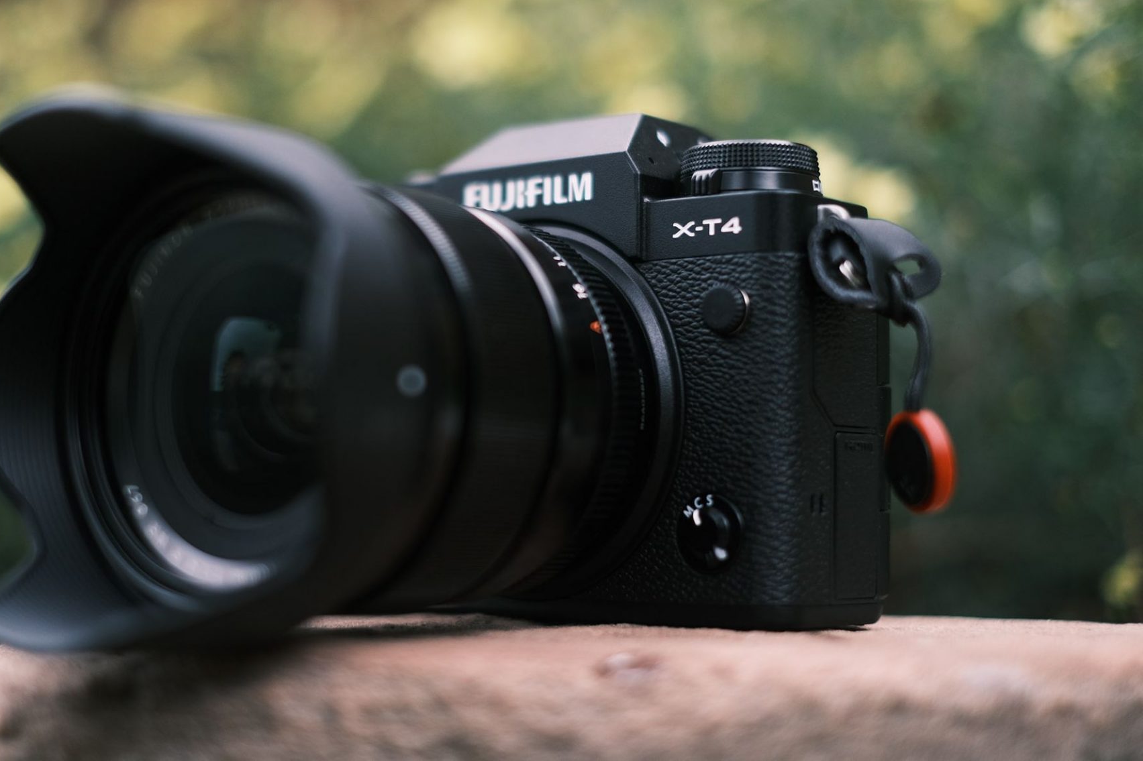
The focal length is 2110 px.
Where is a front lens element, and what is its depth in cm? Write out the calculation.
Pixel: (218, 392)
Edges: (218, 573), (222, 203)
Apparent size = sqrt((222 - 218)^2 + (573 - 203)^2) = 370 px
True size: about 6.1 cm
Distance from the camera = focal length * true size / apparent size = 2110 * 6.1 / 370 = 34.8 cm
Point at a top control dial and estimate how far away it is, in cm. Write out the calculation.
Pixel: (749, 167)
Edges: (682, 168), (819, 165)
Apparent size = sqrt((819 - 682)^2 + (168 - 165)^2) = 137 px
True size: about 2.6 cm
Distance from the camera = focal length * true size / apparent size = 2110 * 2.6 / 137 = 40.0 cm
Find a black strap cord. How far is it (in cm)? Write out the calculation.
Pixel: (878, 280)
Edges: (834, 216), (932, 365)
Apparent size = sqrt((932 - 834)^2 + (365 - 216)^2) = 178 px
True size: about 3.2 cm
Distance from the camera = focal length * true size / apparent size = 2110 * 3.2 / 178 = 37.9 cm
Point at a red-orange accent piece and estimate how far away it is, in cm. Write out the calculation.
Pixel: (934, 454)
Edges: (917, 410), (945, 506)
Apparent size = sqrt((945 - 917)^2 + (506 - 410)^2) = 100 px
True size: about 1.8 cm
Distance from the camera = focal length * true size / apparent size = 2110 * 1.8 / 100 = 38.0 cm
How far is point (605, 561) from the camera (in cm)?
39.7
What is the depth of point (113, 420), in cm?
36.5
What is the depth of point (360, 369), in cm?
31.3
